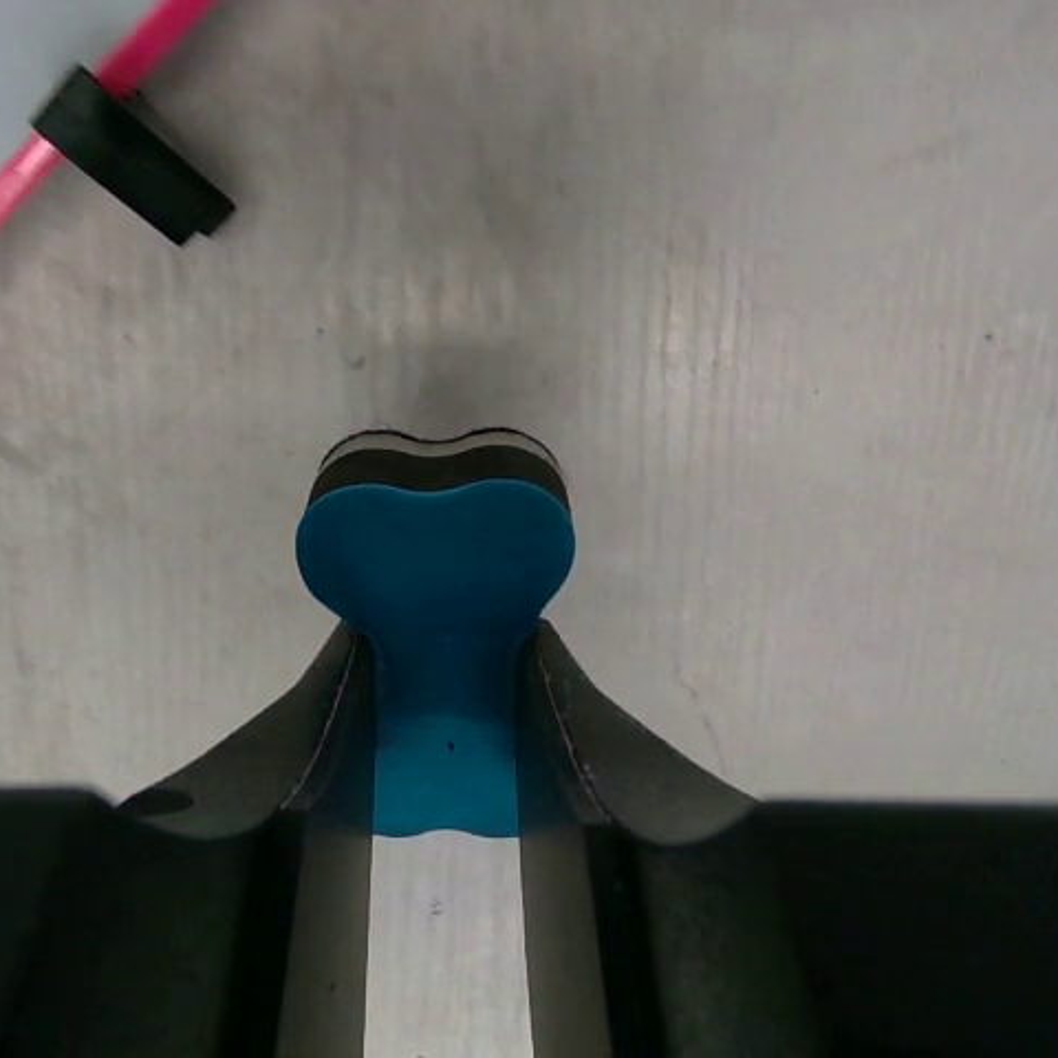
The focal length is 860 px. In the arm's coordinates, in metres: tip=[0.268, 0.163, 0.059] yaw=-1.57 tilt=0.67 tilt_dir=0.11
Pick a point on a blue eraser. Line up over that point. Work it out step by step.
Blue eraser: at (437, 552)
Where the gripper would land: (448, 642)
Offset right in the image ~ 0.001 m
Offset up in the image ~ 0.021 m
Image right, in the arm's axes = (cos(yaw), sin(yaw)) = (cos(-1.57), sin(-1.57)) = (0.001, -1.000)
Image up, in the arm's axes = (-sin(yaw), cos(yaw)) = (1.000, 0.001)
Move = offset right * image right + offset up * image up = 0.001 * (0.001, -1.000) + 0.021 * (1.000, 0.001) = (0.021, -0.001) m
Goal = tip + move = (0.268, 0.163) + (0.021, -0.001) = (0.289, 0.162) m
Distance to move = sqrt(0.021**2 + (-0.001)**2) = 0.021 m
Lined up before moving (within 0.02 m)? 0.021 >= 0.02, so no
